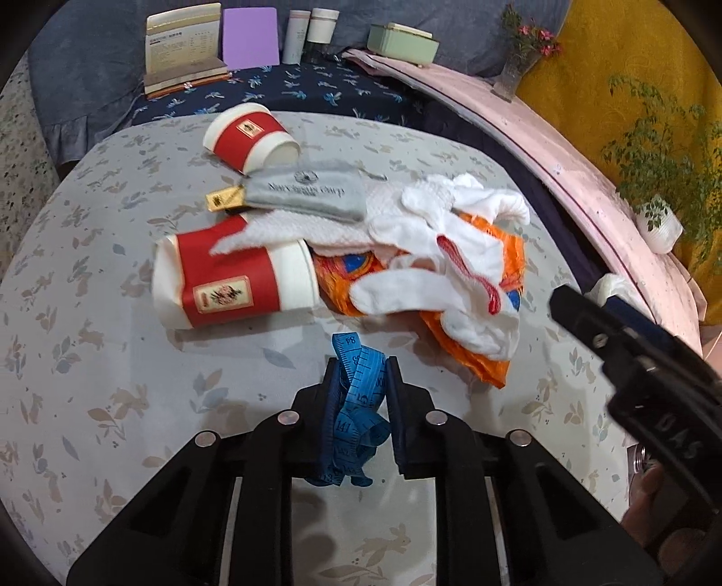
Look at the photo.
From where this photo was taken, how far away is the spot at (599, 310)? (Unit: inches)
3.3
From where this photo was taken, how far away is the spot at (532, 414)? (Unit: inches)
6.3
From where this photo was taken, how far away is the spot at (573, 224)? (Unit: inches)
17.4
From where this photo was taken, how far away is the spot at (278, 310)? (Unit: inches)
5.4
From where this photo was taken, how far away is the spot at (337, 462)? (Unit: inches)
3.4
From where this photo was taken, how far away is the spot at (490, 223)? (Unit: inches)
8.5
